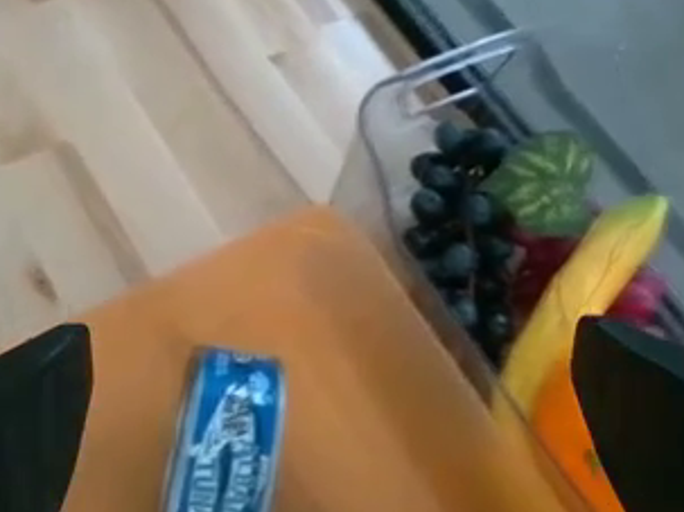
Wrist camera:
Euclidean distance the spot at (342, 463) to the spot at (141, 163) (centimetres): 18.2
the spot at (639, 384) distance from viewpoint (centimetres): 9.8
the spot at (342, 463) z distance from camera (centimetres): 34.0
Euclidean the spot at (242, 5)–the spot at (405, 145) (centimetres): 14.7
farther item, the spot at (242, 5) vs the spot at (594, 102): spot at (594, 102)
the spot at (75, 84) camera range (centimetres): 38.8
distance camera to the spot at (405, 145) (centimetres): 40.1
